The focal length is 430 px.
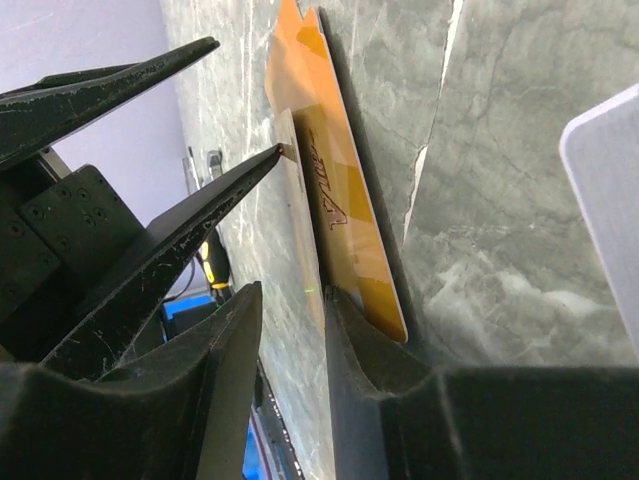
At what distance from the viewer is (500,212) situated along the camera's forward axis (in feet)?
0.25

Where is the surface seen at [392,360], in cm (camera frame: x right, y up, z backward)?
(1.4, -2.3, -8.2)

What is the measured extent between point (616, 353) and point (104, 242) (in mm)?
180

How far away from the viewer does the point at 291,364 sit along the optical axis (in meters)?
0.28

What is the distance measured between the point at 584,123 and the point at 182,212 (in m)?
0.15

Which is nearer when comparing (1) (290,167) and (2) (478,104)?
(2) (478,104)

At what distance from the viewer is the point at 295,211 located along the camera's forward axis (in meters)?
0.18

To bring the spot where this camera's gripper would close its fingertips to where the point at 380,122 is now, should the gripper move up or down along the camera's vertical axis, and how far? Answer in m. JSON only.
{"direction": "up", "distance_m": 0.047}

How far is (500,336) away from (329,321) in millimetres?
47

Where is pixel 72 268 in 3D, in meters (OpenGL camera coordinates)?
(-0.094, -0.011, -0.162)

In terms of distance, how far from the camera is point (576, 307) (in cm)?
6.6

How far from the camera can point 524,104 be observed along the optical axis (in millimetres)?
66

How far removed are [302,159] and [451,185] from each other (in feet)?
0.25

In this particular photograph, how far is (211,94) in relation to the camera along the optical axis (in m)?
0.32

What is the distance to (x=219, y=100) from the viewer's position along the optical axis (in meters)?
0.29

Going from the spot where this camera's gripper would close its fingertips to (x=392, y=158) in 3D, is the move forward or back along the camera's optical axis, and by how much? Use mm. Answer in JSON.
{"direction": "back", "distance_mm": 44}

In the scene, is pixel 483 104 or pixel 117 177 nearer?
pixel 483 104

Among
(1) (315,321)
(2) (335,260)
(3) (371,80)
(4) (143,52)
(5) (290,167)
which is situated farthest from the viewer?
(4) (143,52)

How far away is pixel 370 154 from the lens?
114 millimetres

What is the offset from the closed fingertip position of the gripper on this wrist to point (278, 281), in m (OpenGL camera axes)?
(-0.015, -0.006, -0.106)

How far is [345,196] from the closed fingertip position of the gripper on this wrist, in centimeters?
4.2

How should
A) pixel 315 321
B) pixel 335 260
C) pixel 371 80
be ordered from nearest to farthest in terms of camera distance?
pixel 371 80 → pixel 335 260 → pixel 315 321

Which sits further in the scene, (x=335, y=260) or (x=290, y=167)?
(x=290, y=167)

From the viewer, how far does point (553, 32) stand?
0.193 feet

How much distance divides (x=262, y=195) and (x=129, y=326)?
11.2 centimetres

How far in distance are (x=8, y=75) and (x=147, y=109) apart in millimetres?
161

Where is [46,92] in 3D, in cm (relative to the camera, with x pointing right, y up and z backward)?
(-8.6, 4.6, -13.2)
